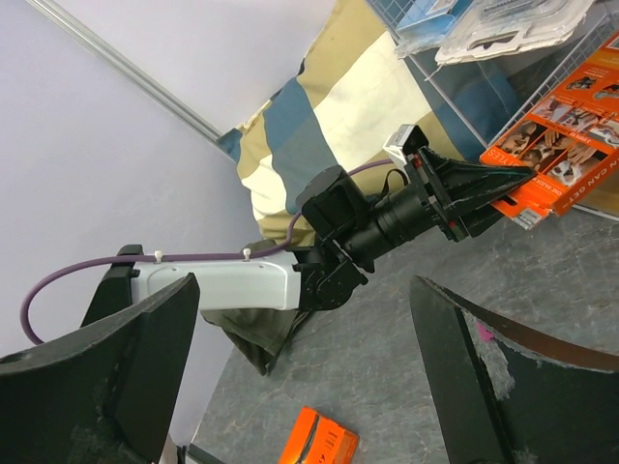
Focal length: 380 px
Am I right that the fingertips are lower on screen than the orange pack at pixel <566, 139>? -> yes
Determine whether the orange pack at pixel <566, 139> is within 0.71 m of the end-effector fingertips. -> yes
